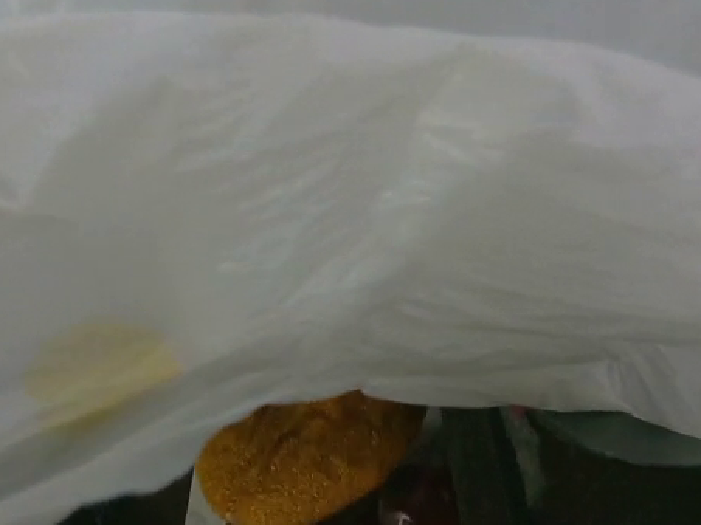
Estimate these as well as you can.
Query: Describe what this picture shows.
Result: A thin, whitish, see-through sheet covers most of the view, with a yellowish patch showing at the left and a rounded orange-brown item and some dark things peeking out below it.
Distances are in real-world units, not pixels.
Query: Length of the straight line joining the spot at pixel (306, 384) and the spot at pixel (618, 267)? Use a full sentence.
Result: Measured in 3D, the distance from the spot at pixel (306, 384) to the spot at pixel (618, 267) is 2.1 inches.
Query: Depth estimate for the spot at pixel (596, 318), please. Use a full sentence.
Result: The camera sees the spot at pixel (596, 318) at a depth of 3.8 inches.
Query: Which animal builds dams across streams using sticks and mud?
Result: The beaver
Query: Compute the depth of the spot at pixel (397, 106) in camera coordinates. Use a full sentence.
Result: The spot at pixel (397, 106) appears at a camera distance of 4.0 inches.
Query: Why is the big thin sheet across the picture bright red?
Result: The big thin sheet isn't red; it's whitish.
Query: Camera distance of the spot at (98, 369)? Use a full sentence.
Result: The spot at (98, 369) has a depth from the camera of 3.5 inches.
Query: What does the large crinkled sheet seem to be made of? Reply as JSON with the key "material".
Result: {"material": "thin plastic"}
